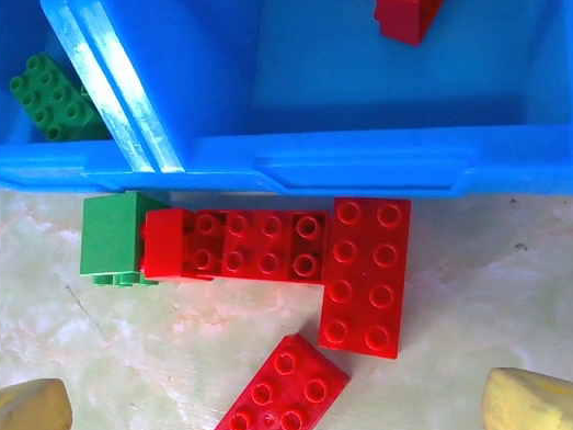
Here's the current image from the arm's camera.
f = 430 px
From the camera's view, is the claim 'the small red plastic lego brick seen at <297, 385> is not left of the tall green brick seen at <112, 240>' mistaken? No
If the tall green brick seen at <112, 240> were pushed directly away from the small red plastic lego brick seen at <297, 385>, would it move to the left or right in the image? Left
